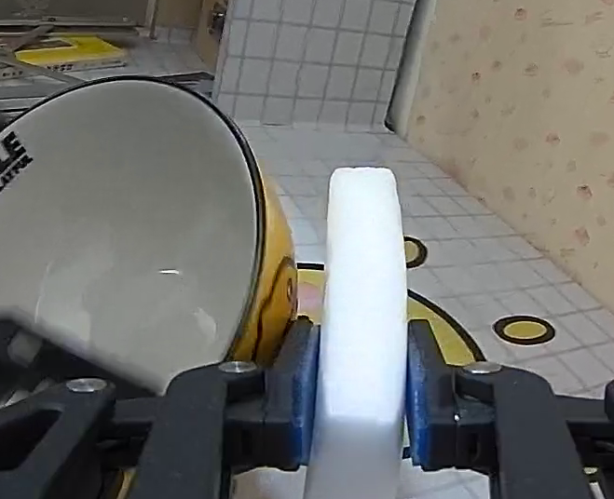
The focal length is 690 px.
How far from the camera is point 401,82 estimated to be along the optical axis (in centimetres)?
49.6

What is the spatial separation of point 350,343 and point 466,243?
0.869 feet

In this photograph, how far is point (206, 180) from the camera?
0.171m

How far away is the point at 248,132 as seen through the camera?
0.444 metres

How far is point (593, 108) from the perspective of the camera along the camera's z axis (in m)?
0.336

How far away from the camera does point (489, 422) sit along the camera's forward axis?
88mm

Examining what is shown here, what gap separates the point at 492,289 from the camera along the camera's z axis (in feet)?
1.088

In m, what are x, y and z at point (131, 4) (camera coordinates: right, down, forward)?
(-0.166, -0.224, 0.605)

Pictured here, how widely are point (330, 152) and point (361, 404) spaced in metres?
0.345

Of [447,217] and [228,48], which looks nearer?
[447,217]

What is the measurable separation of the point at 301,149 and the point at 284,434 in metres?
0.351

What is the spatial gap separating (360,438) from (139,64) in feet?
1.570

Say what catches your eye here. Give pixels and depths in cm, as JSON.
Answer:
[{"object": "white sponge", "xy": [362, 272], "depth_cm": 12.9}, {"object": "tiled counter", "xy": [456, 235], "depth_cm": 37.6}]

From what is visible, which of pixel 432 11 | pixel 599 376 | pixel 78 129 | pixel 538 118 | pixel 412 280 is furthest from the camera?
pixel 432 11

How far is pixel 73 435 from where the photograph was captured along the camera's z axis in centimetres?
7.9

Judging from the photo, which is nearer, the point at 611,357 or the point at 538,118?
the point at 611,357

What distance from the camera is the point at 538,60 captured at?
0.367 metres

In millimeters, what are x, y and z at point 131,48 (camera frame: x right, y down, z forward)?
(-149, -165, 554)
